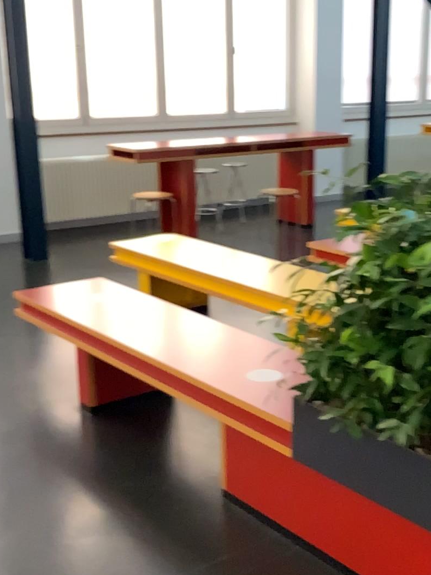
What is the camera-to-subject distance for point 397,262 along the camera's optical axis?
2.39m

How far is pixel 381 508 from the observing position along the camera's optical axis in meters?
2.53

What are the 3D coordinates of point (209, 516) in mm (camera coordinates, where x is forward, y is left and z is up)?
(3150, 21, -824)

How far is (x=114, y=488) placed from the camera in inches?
133

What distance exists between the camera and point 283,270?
16.1 ft

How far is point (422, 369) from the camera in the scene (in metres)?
2.36

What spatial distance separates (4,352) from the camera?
4974 mm

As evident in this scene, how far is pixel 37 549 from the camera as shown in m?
2.96

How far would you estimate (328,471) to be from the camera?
2.73 meters

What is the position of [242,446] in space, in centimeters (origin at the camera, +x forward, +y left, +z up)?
(309, -9, -56)

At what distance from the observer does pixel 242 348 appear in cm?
354
